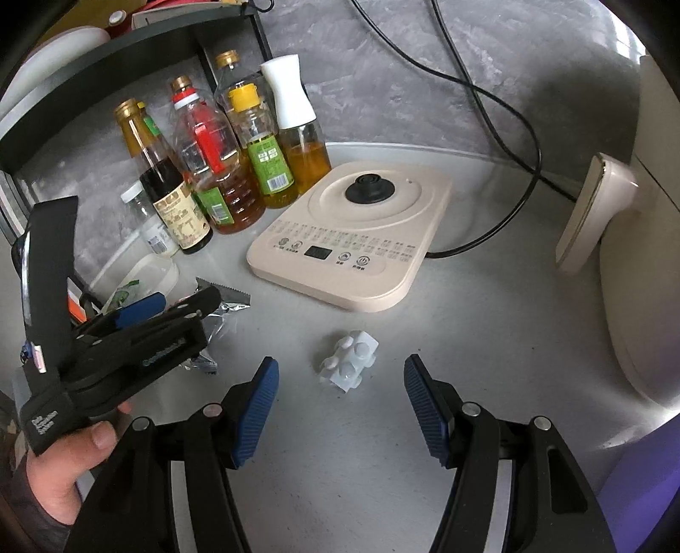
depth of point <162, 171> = 25.4 centimetres
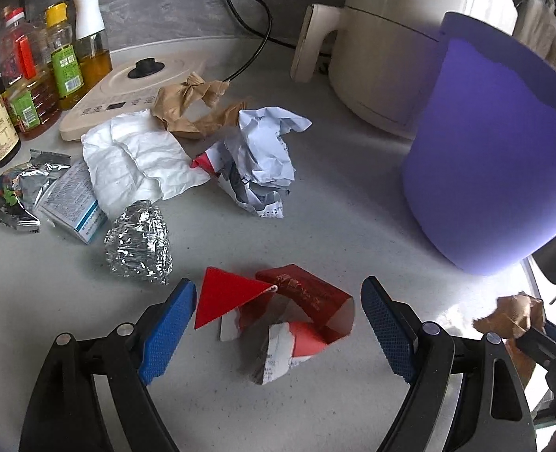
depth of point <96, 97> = 21.4 centimetres
